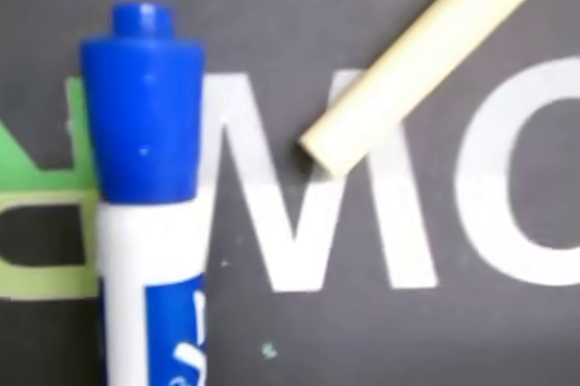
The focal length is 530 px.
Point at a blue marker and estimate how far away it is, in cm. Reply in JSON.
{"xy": [154, 314], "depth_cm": 8.0}
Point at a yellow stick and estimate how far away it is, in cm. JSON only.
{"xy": [474, 0], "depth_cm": 8.0}
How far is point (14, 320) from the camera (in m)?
0.10
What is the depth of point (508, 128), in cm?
9.2
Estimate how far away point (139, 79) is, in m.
0.07
